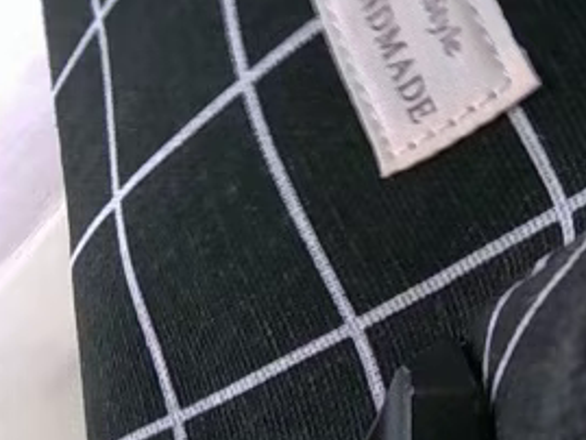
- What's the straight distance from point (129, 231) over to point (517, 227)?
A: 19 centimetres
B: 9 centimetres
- B
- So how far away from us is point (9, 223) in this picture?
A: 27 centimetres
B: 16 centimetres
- A
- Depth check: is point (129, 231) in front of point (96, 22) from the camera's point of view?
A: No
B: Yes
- B
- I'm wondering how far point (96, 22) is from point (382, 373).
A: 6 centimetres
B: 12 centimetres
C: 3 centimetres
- B
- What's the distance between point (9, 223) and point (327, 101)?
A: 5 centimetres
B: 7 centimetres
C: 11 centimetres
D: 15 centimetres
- D
